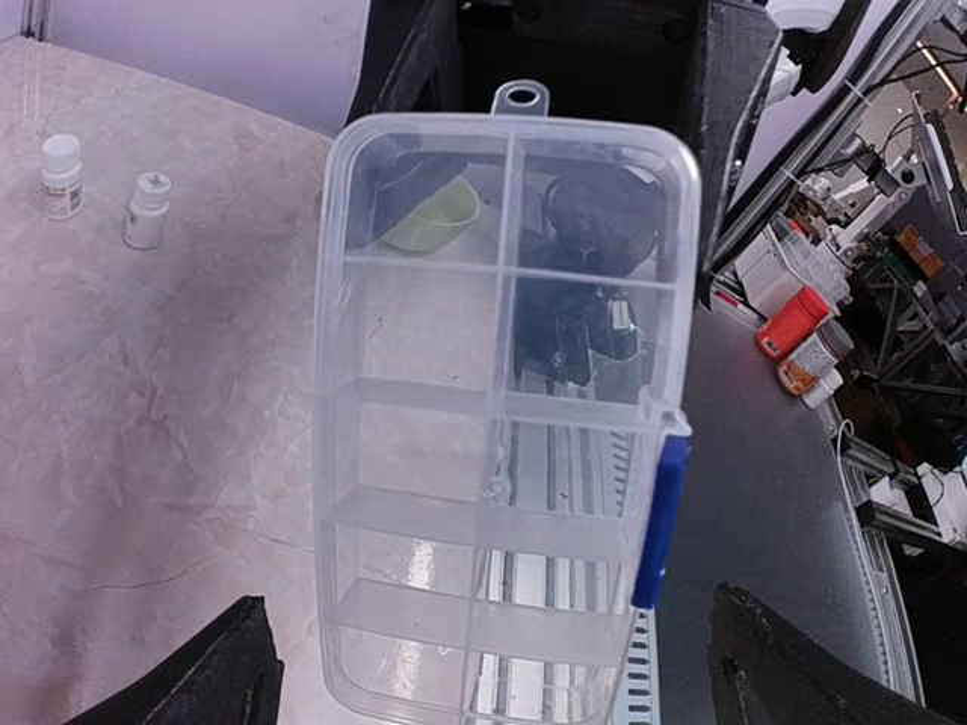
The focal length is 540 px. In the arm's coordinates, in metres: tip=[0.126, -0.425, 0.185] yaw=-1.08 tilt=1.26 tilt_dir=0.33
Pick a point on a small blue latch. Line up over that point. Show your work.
Small blue latch: pixel (670, 476)
Spot straight below the gripper: (491, 627)
Gap right in the image ≈ 0.008 m
Gap up in the image ≈ 0.011 m
Image right, in the arm's axes = (cos(yaw), sin(yaw)) = (cos(-1.08), sin(-1.08)) = (0.471, -0.882)
Image up, in the arm's axes = (-sin(yaw), cos(yaw)) = (0.882, 0.471)
Move = gap right × image right + gap up × image up = 0.008 × (0.471, -0.882) + 0.011 × (0.882, 0.471) = (0.013, -0.002) m
New position = tip + move = (0.126, -0.425) + (0.013, -0.002) = (0.139, -0.427) m
Distance to move = √(0.013² + (-0.002)²) = 0.013 m
Lined up before the move (within 0.02 m)? 0.013 < 0.02, so yes
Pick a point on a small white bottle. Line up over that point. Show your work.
Small white bottle: pixel (148, 204)
Spot straight below the gripper: (491, 627)
Gap right in the image ≈ -0.188 m
Gap up in the image ≈ 0.260 m
Image right, in the arm's axes = (cos(yaw), sin(yaw)) = (cos(-1.08), sin(-1.08)) = (0.471, -0.882)
Image up, in the arm's axes = (-sin(yaw), cos(yaw)) = (0.882, 0.471)
Move = gap right × image right + gap up × image up = -0.188 × (0.471, -0.882) + 0.260 × (0.882, 0.471) = (0.141, 0.288) m
New position = tip + move = (0.126, -0.425) + (0.141, 0.288) = (0.267, -0.137) m
Distance to move = √(0.141² + 0.288²) = 0.321 m
Lined up before the move (within 0.02 m)? 0.321 ≥ 0.02, so no
